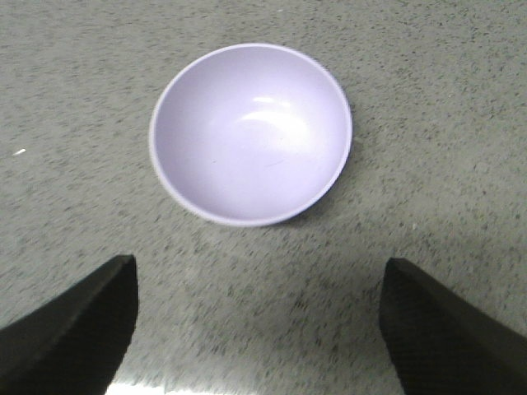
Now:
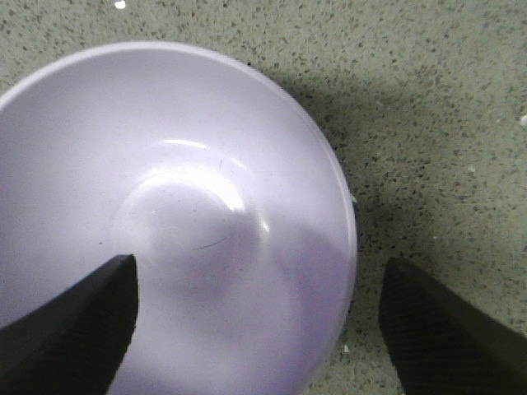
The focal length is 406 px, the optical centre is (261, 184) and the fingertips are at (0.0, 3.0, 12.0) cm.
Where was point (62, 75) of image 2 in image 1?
[208, 60]
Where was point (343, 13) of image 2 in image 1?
[350, 44]
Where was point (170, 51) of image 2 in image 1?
[265, 47]
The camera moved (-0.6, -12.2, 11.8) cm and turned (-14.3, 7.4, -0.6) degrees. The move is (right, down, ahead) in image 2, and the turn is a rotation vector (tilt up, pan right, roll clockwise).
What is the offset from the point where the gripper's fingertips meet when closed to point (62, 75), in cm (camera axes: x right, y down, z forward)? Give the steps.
In image 1: (208, 60)
Lens distortion: small
Corrected for the turn = (208, 60) rotated by (14.3, -7.4, 0.6) degrees = (145, -69)
Parallax in y = -69 - 75 = -144 px
Pixels from centre = -69 - 184 = -253 px
Depth = (focal length * move down - pixels from centre * move ahead) / parallax = (406 * (-12.2) - (-253) * 11.8) / (-144) = (-4953.2 - (-2985.4)) / (-144) = -1967.8 / (-144) = 13.7 cm
Right of the camera = (x - centre x) * depth / focal length = (62 - 261) * 13.7 / 406 = -6.7 cm
Down from the camera = (y - centre y) * depth / focal length = (75 - 184) * 13.7 / 406 = -3.7 cm
Offset = (right, down, depth) - fingertips = (-6.7, -3.7, 13.7) - (0.0, 3.0, 12.0) = (-6.7, -6.7, 1.7) cm
If I closed now, would that point be between the fingertips? no
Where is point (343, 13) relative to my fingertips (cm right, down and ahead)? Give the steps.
In image 1: (350, 44)
Lens distortion: small
Corrected for the turn = (350, 44) rotated by (14.3, -7.4, 0.6) degrees = (306, -77)
Parallax in y = -77 - 13 = -90 px
Pixels from centre = -77 - 184 = -261 px
Depth = (focal length * move down - pixels from centre * move ahead) / parallax = (406 * (-12.2) - (-261) * 11.8) / (-90) = (-4953.2 - (-3079.8)) / (-90) = -1873.4 / (-90) = 20.8 cm
Right of the camera = (x - centre x) * depth / focal length = (343 - 261) * 20.8 / 406 = 4.2 cm
Down from the camera = (y - centre y) * depth / focal length = (13 - 184) * 20.8 / 406 = -8.8 cm
Offset = (right, down, depth) - fingertips = (4.2, -8.8, 20.8) - (0.0, 3.0, 12.0) = (4.2, -11.8, 8.8) cm
If I closed now, would that point be between the fingertips? no
